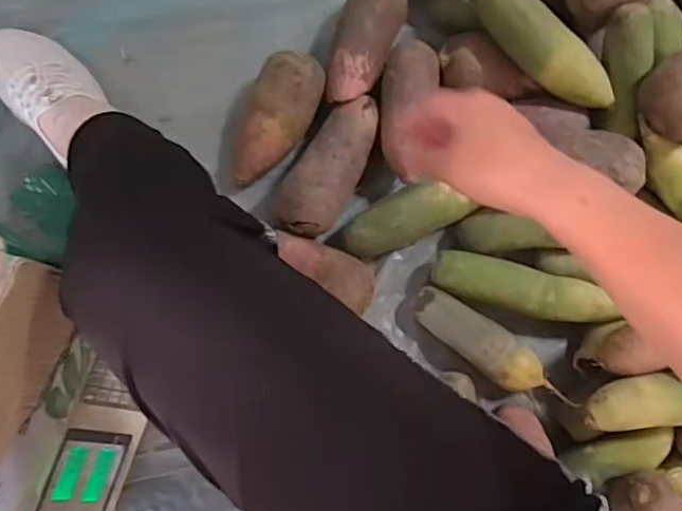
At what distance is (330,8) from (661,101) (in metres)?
0.39

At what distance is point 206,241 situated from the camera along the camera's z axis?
345 mm

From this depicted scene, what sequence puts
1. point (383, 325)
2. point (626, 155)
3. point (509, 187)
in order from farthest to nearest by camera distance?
point (383, 325) → point (626, 155) → point (509, 187)

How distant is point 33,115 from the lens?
0.62 m

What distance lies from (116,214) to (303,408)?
157 mm

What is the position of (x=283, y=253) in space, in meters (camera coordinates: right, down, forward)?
(-0.062, -0.002, 0.653)

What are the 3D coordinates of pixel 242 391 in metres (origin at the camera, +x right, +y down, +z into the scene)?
(-0.058, 0.081, 0.351)

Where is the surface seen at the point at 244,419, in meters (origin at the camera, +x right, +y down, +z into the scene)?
(-0.057, 0.098, 0.353)

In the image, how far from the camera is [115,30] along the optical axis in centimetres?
70.4

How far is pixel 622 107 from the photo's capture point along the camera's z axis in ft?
2.19

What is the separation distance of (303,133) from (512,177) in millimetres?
353

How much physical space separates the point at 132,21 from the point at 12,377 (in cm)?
49.7

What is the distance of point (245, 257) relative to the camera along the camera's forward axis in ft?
1.17

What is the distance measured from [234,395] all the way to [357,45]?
46.2 cm

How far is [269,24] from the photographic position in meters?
0.72

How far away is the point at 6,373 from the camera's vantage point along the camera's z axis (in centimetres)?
34.9

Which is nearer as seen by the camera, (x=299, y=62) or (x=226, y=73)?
(x=299, y=62)

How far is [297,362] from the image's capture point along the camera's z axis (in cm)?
36.2

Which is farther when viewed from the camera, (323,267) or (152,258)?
(323,267)

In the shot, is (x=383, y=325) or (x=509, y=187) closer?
(x=509, y=187)

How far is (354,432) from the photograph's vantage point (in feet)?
1.20

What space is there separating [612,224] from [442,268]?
346 mm

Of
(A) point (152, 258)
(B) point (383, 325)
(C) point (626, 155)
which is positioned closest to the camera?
(A) point (152, 258)
